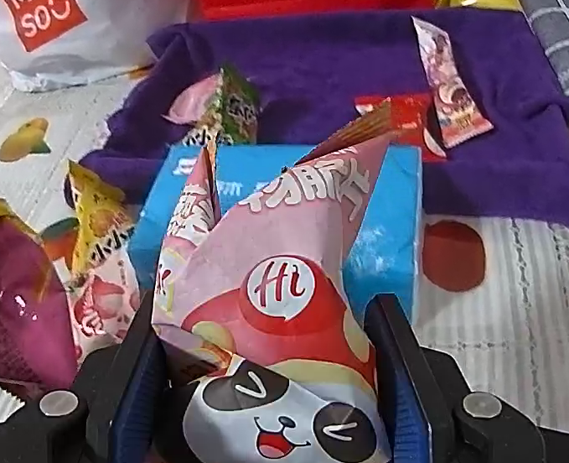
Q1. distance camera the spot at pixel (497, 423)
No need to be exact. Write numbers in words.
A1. seven centimetres

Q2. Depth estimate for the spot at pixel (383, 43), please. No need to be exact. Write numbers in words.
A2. forty-four centimetres

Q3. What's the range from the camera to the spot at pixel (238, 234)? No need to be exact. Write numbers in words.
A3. ten centimetres

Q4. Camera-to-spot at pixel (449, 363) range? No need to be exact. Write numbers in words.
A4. nine centimetres

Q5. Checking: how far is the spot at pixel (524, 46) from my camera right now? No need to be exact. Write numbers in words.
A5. thirty-seven centimetres

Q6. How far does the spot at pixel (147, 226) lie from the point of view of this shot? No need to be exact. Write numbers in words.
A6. twenty-eight centimetres

